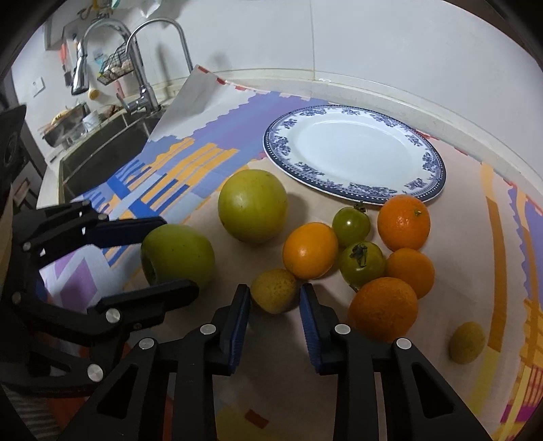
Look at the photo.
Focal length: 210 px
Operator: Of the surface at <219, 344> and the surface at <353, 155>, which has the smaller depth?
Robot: It's the surface at <219, 344>.
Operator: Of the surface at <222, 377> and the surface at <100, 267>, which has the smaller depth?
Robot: It's the surface at <222, 377>.
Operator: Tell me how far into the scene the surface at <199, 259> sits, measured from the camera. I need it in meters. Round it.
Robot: 0.11 m or so.
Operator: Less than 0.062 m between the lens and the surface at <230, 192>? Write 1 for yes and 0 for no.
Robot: 0
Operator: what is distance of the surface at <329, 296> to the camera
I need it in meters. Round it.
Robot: 0.13 m, roughly.
